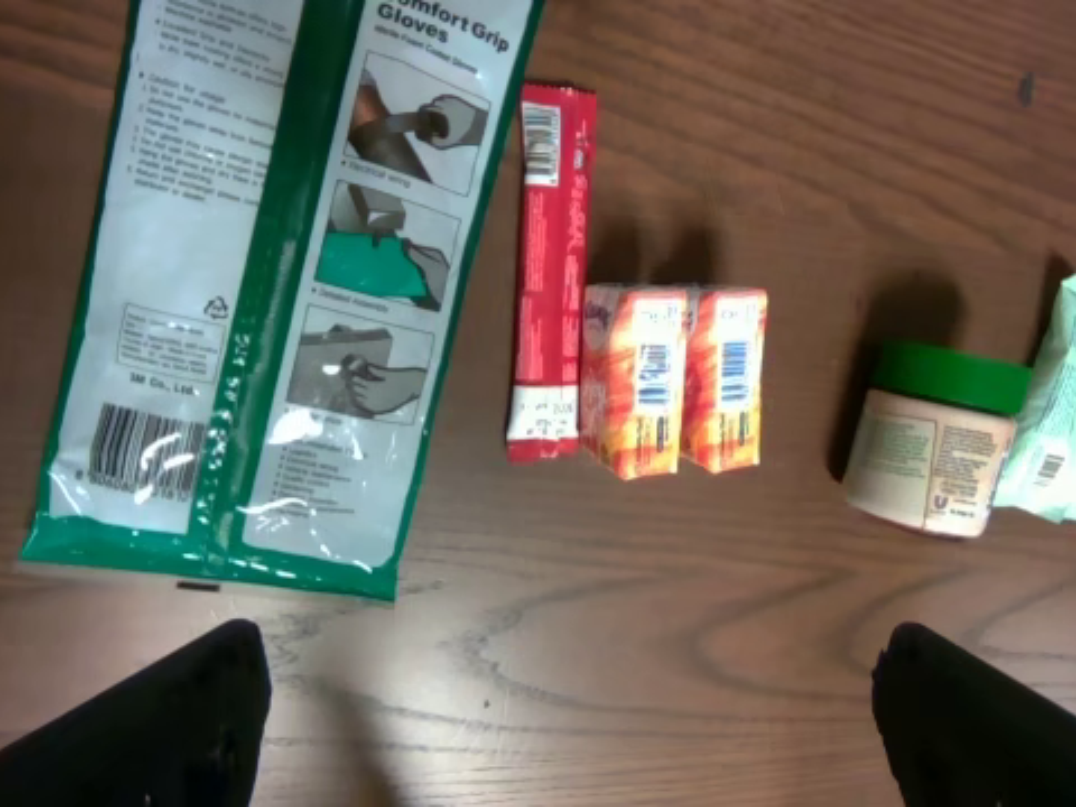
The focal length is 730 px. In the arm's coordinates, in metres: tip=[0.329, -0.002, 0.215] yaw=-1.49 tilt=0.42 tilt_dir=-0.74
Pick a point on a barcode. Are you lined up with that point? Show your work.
Barcode: at (124, 449)
Spot straight below the gripper: (400, 401)
Error right in the picture ≈ -0.100 m
Error up in the picture ≈ -0.014 m
Picture right, in the arm's axes = (cos(yaw), sin(yaw)) = (cos(-1.49), sin(-1.49)) = (0.081, -0.997)
Picture up, in the arm's axes = (-sin(yaw), cos(yaw)) = (0.997, 0.081)
Move = error right × picture right + error up × picture up = -0.100 × (0.081, -0.997) + (-0.014) × (0.997, 0.081) = (-0.022, 0.099) m
Goal = tip + move = (0.329, -0.002) + (-0.022, 0.099) = (0.307, 0.097) m
Length of the move = √((-0.022)² + 0.099²) = 0.101 m
Lined up (within 0.02 m)? 0.101 ≥ 0.02, so no
